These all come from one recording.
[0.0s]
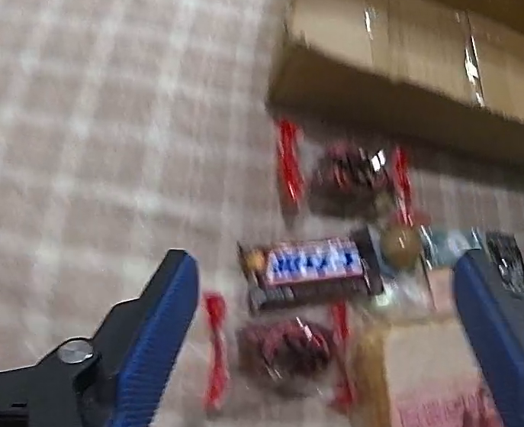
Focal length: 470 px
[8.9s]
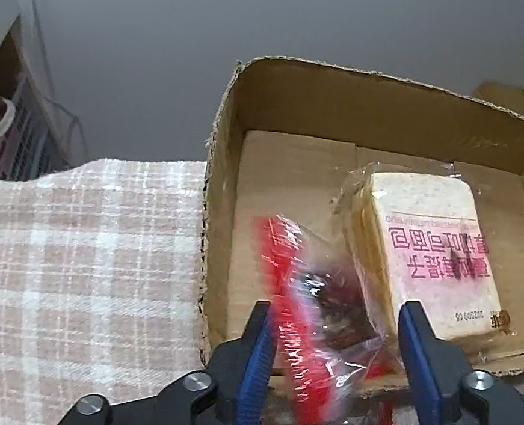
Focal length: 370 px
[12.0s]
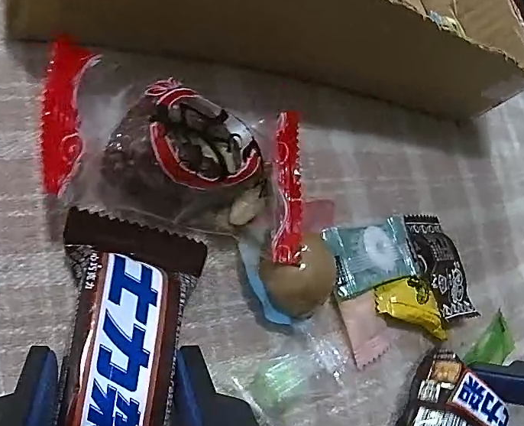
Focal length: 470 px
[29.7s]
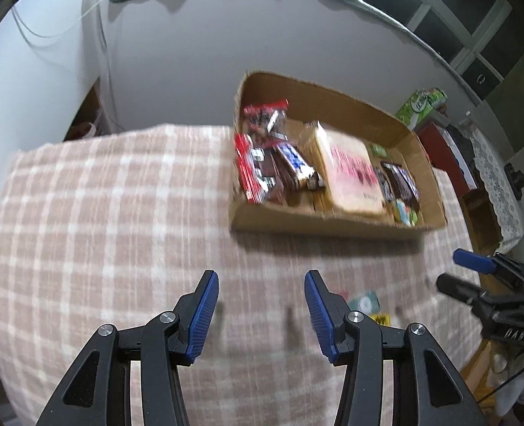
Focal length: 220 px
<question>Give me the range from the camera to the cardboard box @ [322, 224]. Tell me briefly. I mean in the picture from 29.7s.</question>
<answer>Roughly 6.6 inches from the viewpoint.</answer>
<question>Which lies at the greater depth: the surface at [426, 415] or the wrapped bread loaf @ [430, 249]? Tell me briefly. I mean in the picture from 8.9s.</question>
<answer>I'd go with the wrapped bread loaf @ [430, 249].</answer>
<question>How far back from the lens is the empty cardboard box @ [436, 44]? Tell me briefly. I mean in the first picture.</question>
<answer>Its depth is about 13.8 inches.</answer>
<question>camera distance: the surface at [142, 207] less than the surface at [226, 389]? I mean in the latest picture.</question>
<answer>No.</answer>
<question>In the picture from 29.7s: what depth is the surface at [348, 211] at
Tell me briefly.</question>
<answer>Around 7.6 inches.</answer>
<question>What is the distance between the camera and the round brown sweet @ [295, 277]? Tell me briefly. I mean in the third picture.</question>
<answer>5.8 inches.</answer>
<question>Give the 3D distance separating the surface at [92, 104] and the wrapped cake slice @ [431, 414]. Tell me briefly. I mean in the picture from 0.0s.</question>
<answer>Roughly 10.2 inches.</answer>
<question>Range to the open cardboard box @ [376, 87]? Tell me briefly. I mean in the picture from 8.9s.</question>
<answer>That's 8.3 inches.</answer>
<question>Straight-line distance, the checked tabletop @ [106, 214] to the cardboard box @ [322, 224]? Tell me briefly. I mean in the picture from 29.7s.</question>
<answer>Somewhere around 7.7 inches.</answer>
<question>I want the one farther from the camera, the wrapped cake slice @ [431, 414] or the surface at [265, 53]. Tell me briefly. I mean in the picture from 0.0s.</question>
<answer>The surface at [265, 53] lies farther out.</answer>
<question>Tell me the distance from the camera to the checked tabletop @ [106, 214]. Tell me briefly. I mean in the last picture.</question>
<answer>Estimated at 6.7 inches.</answer>
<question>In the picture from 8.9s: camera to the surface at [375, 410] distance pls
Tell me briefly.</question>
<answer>Approximately 7.2 inches.</answer>
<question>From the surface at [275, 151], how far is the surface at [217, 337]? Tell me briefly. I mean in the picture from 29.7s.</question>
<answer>Straight line: 7.0 inches.</answer>
